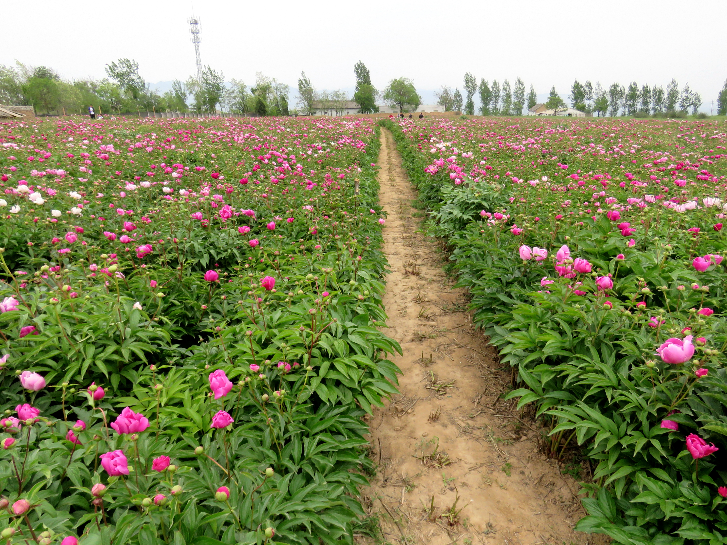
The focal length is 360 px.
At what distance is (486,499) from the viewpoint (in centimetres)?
226

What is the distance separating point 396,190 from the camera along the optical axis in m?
9.77

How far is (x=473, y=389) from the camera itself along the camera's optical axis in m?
3.15

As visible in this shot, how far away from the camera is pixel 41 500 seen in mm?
1357

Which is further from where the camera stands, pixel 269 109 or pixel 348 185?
pixel 269 109

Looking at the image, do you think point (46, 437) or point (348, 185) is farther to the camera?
point (348, 185)

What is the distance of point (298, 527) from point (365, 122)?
74.6 ft

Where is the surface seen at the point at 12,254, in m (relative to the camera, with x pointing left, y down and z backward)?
(3.50, -0.18, -3.71)

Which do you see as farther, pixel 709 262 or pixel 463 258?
pixel 463 258

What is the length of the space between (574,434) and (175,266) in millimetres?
3828

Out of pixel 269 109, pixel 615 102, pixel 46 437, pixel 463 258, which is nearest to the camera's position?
pixel 46 437

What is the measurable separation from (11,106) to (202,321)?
3375cm

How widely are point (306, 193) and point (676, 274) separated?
4.75 m

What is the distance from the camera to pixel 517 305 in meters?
3.19

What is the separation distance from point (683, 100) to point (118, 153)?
91387 millimetres

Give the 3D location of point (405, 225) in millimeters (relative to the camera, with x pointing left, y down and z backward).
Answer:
(-864, -951, -7224)

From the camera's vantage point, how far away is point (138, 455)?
1.58 metres

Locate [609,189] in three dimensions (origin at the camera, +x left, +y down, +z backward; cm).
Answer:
(-396, -133, -557)

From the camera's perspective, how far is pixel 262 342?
2375 mm

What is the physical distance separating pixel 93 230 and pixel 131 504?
378 centimetres

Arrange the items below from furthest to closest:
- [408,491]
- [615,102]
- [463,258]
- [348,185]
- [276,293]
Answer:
[615,102] > [348,185] > [463,258] > [276,293] > [408,491]

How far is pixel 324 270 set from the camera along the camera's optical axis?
8.19 feet

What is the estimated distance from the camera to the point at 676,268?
9.26 ft
